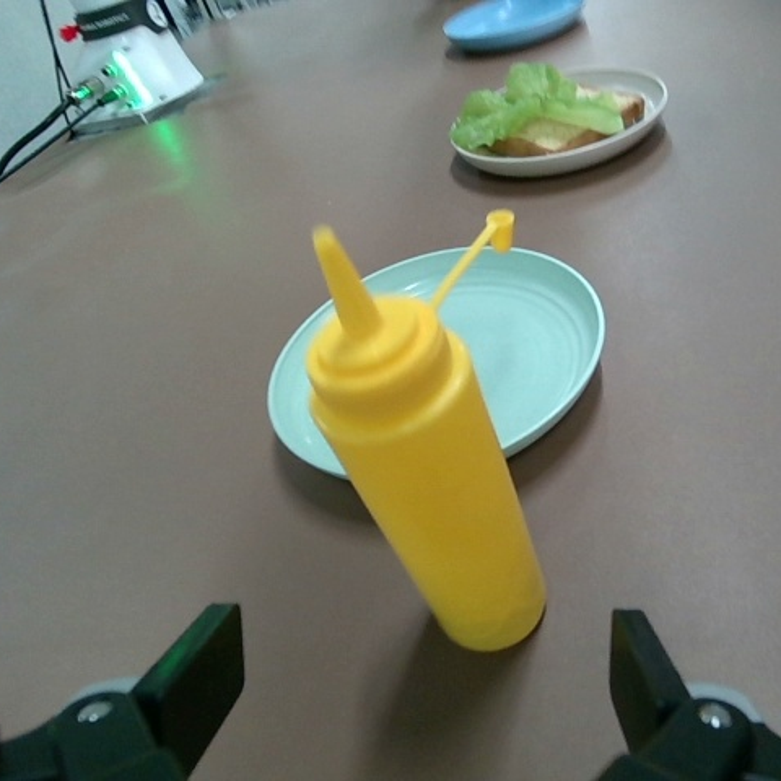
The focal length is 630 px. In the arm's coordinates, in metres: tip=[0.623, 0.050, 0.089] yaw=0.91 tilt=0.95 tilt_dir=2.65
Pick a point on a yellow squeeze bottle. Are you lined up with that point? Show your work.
Yellow squeeze bottle: pixel (399, 410)
Where the gripper would land, going straight down: (503, 739)
Gap right in the image ≈ 0.004 m
Gap up in the image ≈ 0.030 m
Image right, in the arm's axes = (cos(yaw), sin(yaw)) = (cos(0.91), sin(0.91)) = (0.614, 0.790)
Image up, in the arm's axes = (-sin(yaw), cos(yaw)) = (-0.790, 0.614)
Move = gap right · image right + gap up · image up = 0.004 · (0.614, 0.790) + 0.030 · (-0.790, 0.614) = (-0.021, 0.022) m
New position = tip + move = (0.623, 0.050) + (-0.021, 0.022) = (0.602, 0.072) m
Distance to move = √((-0.021)² + 0.022²) = 0.030 m
Lined up (within 0.02 m)? 0.030 ≥ 0.02, so no
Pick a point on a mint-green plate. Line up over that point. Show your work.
Mint-green plate: pixel (526, 313)
Where the gripper would land, going straight down: (503, 739)
Gap right in the image ≈ 0.027 m
Gap up in the image ≈ 0.240 m
Image right, in the arm's axes = (cos(yaw), sin(yaw)) = (cos(0.91), sin(0.91)) = (0.614, 0.790)
Image up, in the arm's axes = (-sin(yaw), cos(yaw)) = (-0.790, 0.614)
Move = gap right · image right + gap up · image up = 0.027 · (0.614, 0.790) + 0.240 · (-0.790, 0.614) = (-0.173, 0.169) m
New position = tip + move = (0.623, 0.050) + (-0.173, 0.169) = (0.450, 0.219) m
Distance to move = √((-0.173)² + 0.169²) = 0.242 m
Lined up to begin with (within 0.02 m)? 0.242 ≥ 0.02, so no
